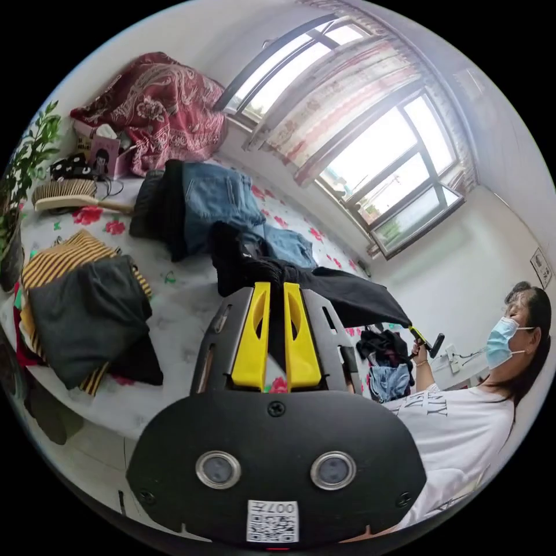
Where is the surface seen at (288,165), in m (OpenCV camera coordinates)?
(0.086, -1.226, 1.452)

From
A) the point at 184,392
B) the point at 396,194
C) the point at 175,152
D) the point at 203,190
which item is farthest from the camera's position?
the point at 396,194

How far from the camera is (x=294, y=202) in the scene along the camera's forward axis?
1739 millimetres

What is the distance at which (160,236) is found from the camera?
481 mm

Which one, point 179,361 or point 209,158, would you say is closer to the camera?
point 179,361

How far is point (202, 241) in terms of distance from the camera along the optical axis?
0.447 m

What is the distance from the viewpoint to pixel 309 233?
1.575 meters

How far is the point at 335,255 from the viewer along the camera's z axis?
175.6 cm

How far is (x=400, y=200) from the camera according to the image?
179.9 centimetres

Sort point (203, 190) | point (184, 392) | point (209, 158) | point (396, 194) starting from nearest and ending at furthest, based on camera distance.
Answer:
point (184, 392), point (203, 190), point (209, 158), point (396, 194)

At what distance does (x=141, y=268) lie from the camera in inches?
16.03

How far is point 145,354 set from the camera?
0.954ft

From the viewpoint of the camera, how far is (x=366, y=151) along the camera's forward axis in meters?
1.432

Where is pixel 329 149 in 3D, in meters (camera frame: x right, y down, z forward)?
(0.503, -1.361, 1.281)

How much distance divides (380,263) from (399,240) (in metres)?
0.504

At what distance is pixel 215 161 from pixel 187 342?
59.45 inches

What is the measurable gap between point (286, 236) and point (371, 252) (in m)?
1.868

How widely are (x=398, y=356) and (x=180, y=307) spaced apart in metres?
1.465

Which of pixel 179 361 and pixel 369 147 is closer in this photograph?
pixel 179 361

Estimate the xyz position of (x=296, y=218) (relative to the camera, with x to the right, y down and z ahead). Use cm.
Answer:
(16.5, -64.9, 156.7)

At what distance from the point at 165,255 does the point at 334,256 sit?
62.80 inches

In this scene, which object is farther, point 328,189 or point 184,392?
point 328,189

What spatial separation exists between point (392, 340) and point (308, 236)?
3.924 feet
